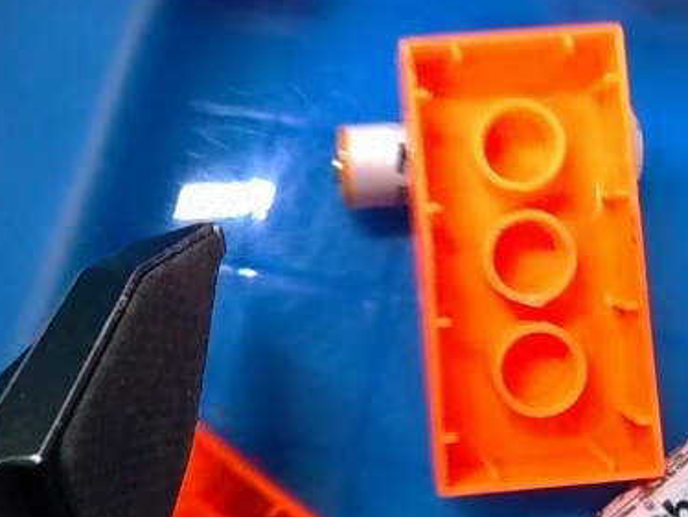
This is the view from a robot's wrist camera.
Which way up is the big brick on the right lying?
It is upside down, with its hollow underside facing the camera.
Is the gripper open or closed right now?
Can't tell from this view
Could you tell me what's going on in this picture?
A dark gripper finger reaches over a shiny blue surface holding toy-style plastic bricks, with a white cylinder and another pale printed item partly in view.
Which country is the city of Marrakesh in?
Marrakesh is in Morocco.
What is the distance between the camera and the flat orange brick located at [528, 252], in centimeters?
10.4 cm.
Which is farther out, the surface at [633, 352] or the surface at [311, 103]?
The surface at [311, 103].
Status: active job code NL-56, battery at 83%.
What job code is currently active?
The active job code is NL-56.
